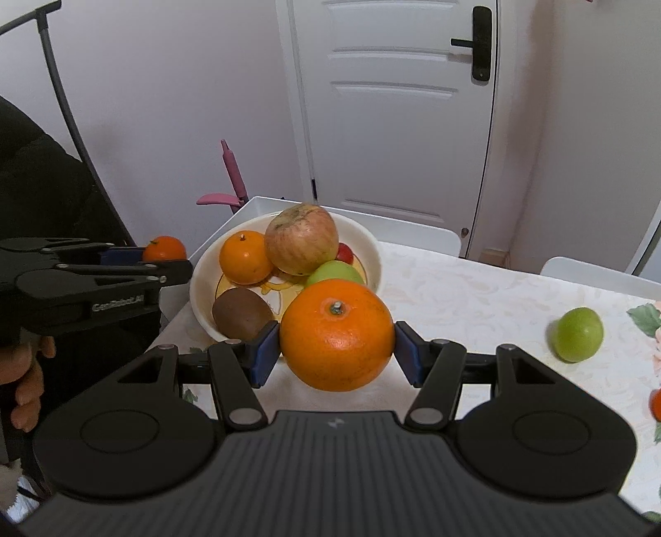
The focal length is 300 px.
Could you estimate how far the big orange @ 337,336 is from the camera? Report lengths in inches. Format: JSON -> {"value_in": 4.5}
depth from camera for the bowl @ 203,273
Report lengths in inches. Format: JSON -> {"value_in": 12.2}
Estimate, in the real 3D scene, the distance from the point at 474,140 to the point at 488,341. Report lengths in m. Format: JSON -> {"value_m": 0.978}
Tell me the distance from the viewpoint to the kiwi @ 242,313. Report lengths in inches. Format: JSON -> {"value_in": 9.9}
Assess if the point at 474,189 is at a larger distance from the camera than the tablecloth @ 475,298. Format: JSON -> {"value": true}
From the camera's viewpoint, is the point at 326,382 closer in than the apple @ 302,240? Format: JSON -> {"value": true}
